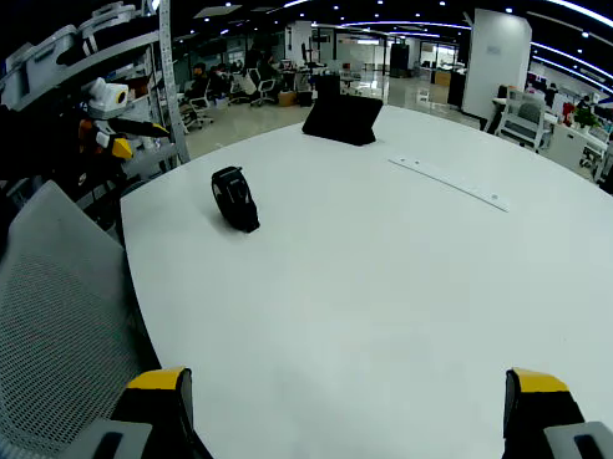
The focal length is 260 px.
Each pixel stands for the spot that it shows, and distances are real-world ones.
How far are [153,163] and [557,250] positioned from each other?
55.48 inches

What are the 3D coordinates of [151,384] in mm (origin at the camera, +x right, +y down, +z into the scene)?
(-68, 62, 83)

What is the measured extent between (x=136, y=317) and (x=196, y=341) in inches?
5.69

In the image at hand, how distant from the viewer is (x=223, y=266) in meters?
0.360

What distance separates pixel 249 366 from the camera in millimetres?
239

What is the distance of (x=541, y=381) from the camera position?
0.060 meters

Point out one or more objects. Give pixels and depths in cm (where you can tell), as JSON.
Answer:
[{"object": "mesh office chair", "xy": [50, 331]}, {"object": "tape measure", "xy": [234, 195], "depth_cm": 39.0}]

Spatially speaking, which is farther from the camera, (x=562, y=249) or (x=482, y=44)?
(x=482, y=44)

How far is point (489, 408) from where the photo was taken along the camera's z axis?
16.3cm

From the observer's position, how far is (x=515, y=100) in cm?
187.6

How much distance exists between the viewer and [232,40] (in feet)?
16.632

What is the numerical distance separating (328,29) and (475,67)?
11.899 feet

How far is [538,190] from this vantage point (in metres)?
0.465

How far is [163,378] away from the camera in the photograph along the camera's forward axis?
89 mm

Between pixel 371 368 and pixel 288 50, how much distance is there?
6.865 metres

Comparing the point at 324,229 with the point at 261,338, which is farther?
the point at 324,229

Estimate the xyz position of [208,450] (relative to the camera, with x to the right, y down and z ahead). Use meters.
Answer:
(-0.100, 0.199, 0.167)

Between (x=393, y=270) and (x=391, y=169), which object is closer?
(x=393, y=270)
